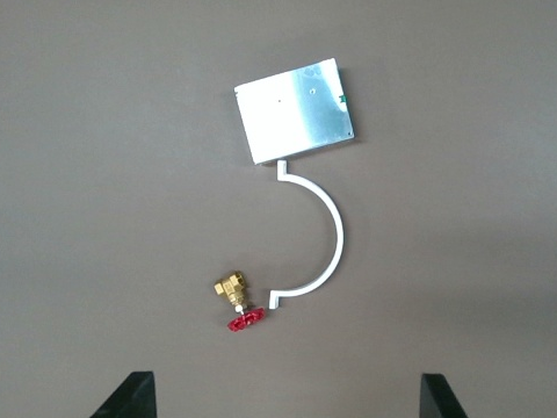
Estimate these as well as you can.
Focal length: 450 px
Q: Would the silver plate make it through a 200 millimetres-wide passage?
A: yes
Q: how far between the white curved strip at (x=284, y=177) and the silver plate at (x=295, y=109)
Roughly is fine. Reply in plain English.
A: The white curved strip at (x=284, y=177) and the silver plate at (x=295, y=109) sit about 86 millimetres from each other.
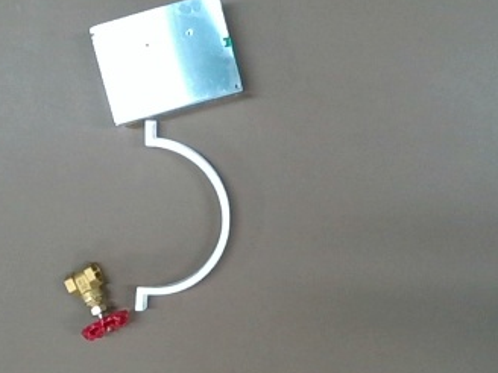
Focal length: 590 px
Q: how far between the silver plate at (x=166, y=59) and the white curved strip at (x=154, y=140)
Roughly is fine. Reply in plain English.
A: The silver plate at (x=166, y=59) and the white curved strip at (x=154, y=140) sit about 81 millimetres from each other.
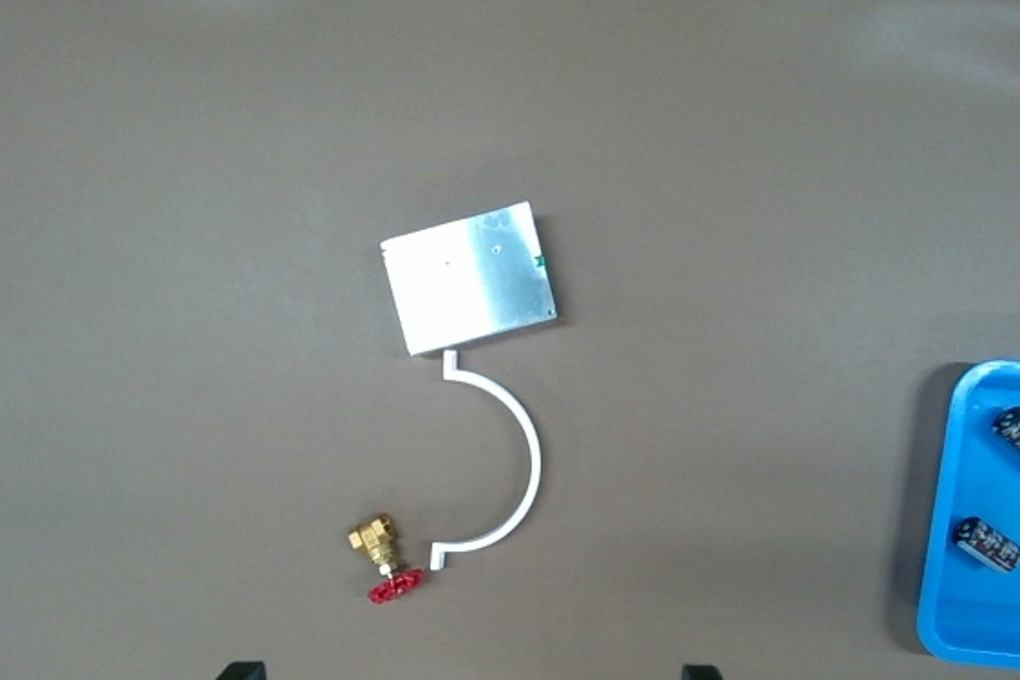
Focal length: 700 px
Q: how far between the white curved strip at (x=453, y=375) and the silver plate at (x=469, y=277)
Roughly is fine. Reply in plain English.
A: The white curved strip at (x=453, y=375) and the silver plate at (x=469, y=277) sit about 86 millimetres from each other.
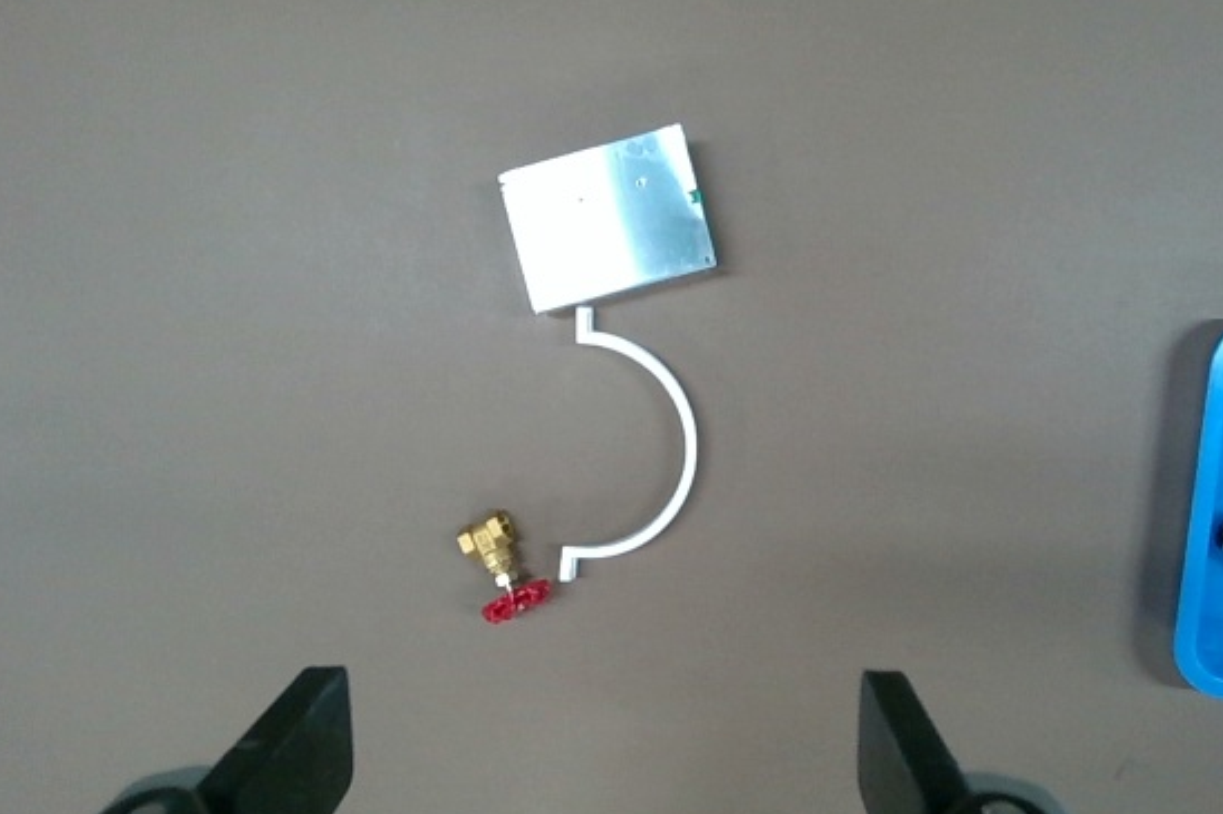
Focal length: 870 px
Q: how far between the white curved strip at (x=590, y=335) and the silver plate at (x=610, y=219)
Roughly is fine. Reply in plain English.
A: The white curved strip at (x=590, y=335) and the silver plate at (x=610, y=219) sit about 82 millimetres from each other.
